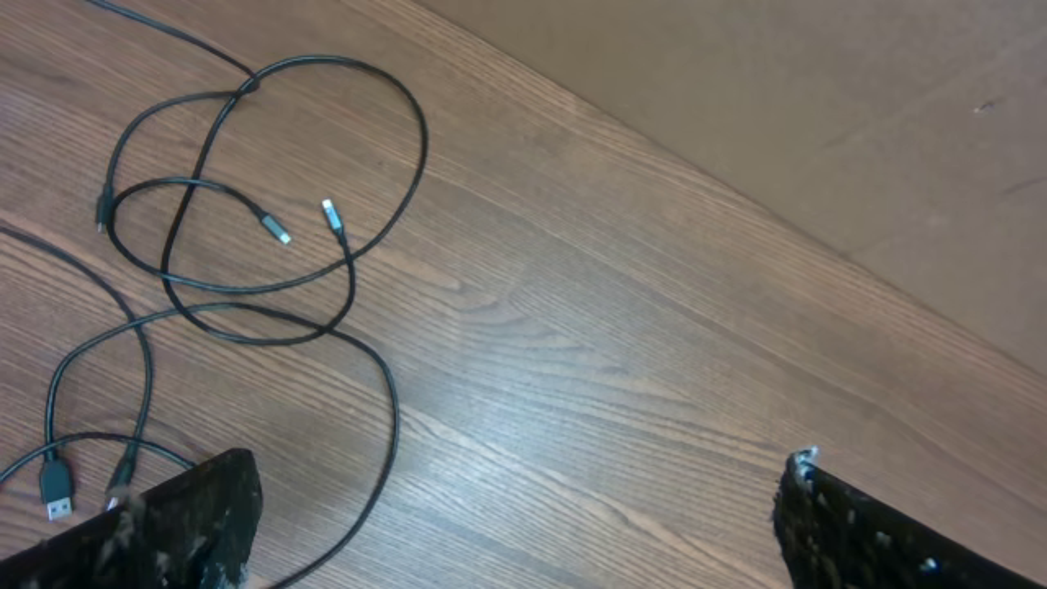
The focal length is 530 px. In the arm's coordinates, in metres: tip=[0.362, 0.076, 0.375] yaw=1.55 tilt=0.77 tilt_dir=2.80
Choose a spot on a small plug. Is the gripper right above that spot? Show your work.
Small plug: pixel (56, 476)
Spot straight below the gripper: (387, 447)
Gap right in the image: about -0.231 m
Gap up in the image: about -0.022 m
Image right, in the arm's axes = (cos(yaw), sin(yaw)) = (cos(1.55), sin(1.55)) = (0.021, 1.000)
Image up, in the arm's axes = (-sin(yaw), cos(yaw)) = (-1.000, 0.021)
Move = gap right * image right + gap up * image up = -0.231 * (0.021, 1.000) + (-0.022) * (-1.000, 0.021) = (0.017, -0.231) m
Target = tip + move = (0.362, 0.076) + (0.017, -0.231) = (0.379, -0.155) m
Distance to move = sqrt(0.017^2 + (-0.231)^2) = 0.232 m
Lined up (within 0.02 m)? 0.232 >= 0.02, so no
